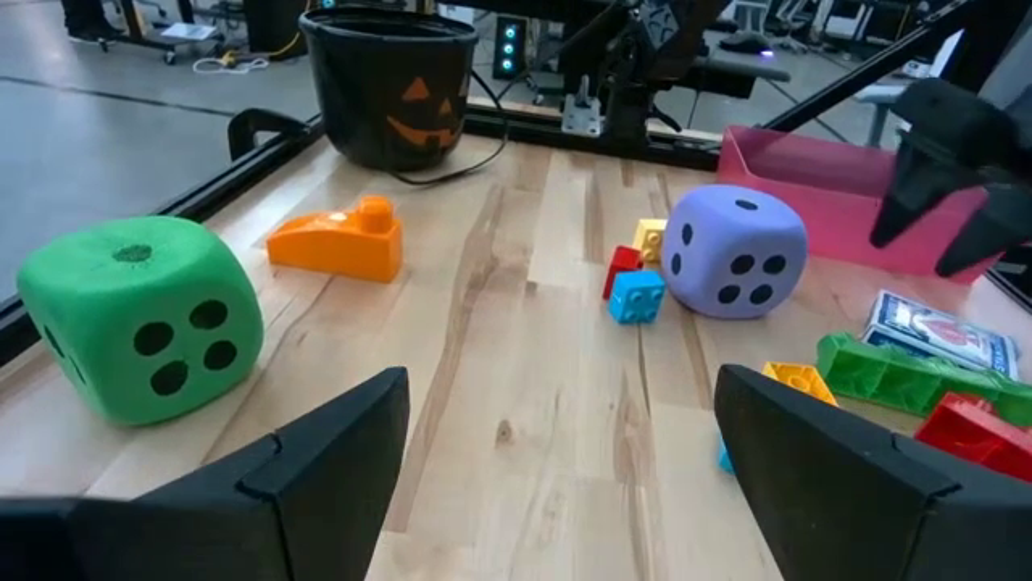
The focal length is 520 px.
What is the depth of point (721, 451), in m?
0.281
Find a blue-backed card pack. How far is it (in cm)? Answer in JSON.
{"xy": [911, 328], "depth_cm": 38.0}
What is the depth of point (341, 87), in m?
0.487
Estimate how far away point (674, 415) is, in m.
0.308
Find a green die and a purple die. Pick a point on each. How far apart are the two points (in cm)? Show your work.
Green die: at (134, 289), depth: about 22.8 cm
Purple die: at (736, 233), depth: about 35.9 cm
Difference across the image: about 32.1 cm
Depth difference = 35.9 - 22.8 = 13.1 cm
Total distance = sqrt(difference across the image^2 + depth difference^2) = sqrt(32.1^2 + 13.1^2) = 34.7 cm
